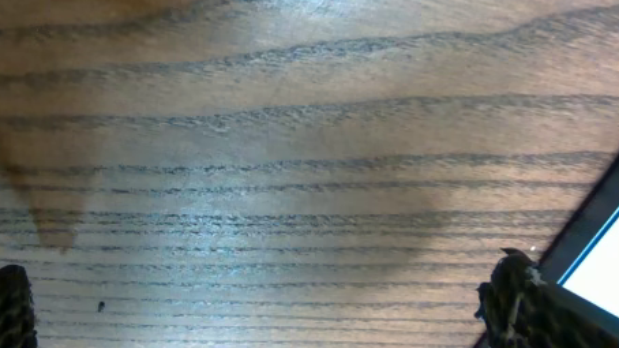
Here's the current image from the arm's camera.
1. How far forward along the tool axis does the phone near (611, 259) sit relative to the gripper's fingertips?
1.0 in
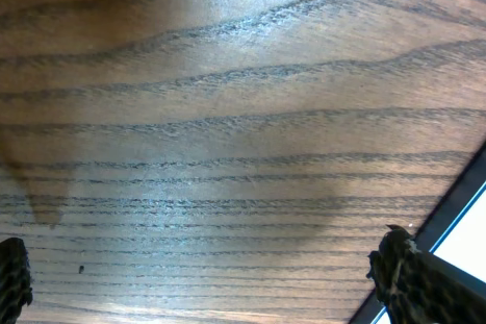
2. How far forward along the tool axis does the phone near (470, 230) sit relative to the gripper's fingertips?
1.0 in
